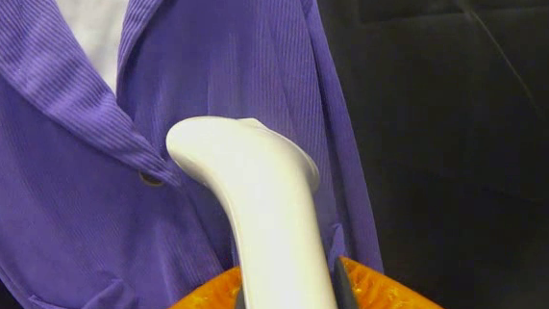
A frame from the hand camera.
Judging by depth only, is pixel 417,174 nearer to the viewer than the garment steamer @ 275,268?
No.
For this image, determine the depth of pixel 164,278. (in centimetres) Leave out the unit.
22.6
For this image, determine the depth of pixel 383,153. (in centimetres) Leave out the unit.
82.6
